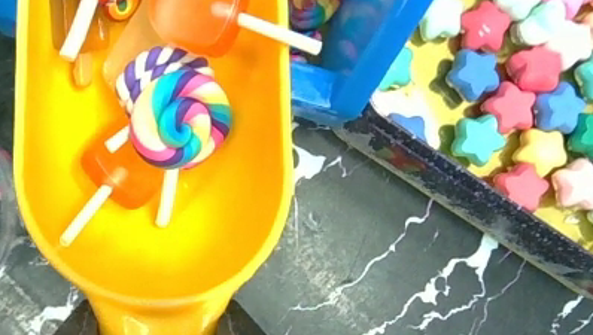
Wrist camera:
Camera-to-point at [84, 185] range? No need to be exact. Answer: 146 mm from the camera.
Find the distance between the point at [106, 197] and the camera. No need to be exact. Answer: 149 mm, roughly.
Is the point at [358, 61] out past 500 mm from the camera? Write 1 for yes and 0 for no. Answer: 0
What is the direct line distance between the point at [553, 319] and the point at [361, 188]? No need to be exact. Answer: 116 mm or so.
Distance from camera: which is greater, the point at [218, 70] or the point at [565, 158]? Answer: The point at [565, 158] is deeper.
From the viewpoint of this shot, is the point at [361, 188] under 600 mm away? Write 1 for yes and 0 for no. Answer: 1
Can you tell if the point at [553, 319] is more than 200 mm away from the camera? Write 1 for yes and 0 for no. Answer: 1
